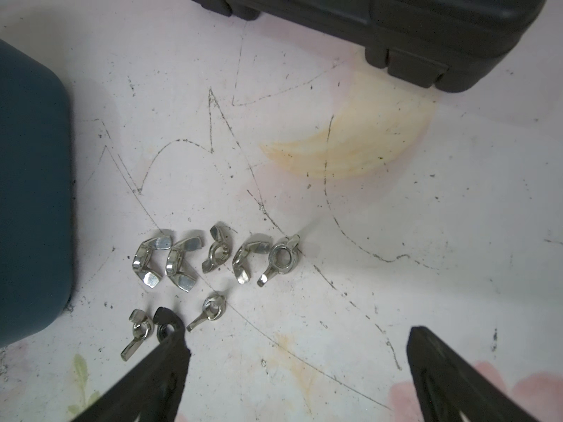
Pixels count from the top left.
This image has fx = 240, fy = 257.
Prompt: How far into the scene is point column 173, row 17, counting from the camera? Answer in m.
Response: Approx. 0.211 m.

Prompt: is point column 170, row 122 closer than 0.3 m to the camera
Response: Yes.

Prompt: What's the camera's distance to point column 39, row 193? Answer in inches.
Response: Approx. 7.4 in.

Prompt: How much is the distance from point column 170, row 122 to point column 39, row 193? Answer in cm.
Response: Approx. 10.6 cm.

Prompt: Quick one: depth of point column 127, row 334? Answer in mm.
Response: Approx. 202 mm.

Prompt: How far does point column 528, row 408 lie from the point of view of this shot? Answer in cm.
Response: Approx. 12.9 cm.

